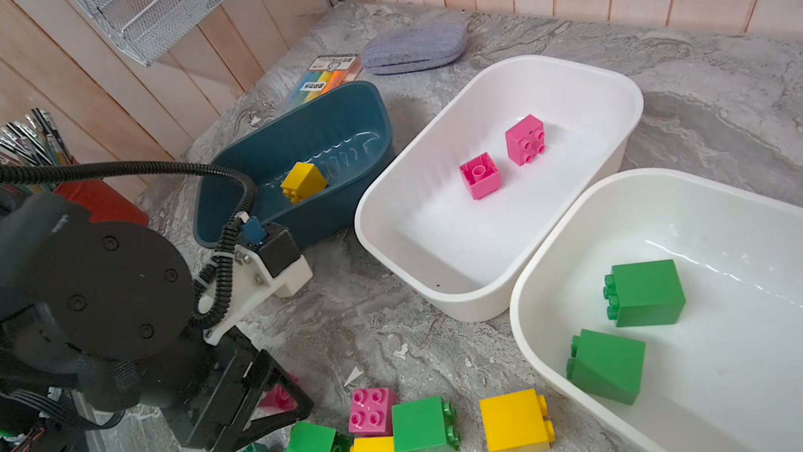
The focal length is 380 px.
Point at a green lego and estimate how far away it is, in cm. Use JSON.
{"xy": [644, 293], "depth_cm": 25.7}
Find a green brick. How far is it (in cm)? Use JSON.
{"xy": [424, 435], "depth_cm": 26.3}
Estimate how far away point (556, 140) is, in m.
0.386
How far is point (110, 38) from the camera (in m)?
0.566
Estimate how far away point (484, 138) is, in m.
0.413
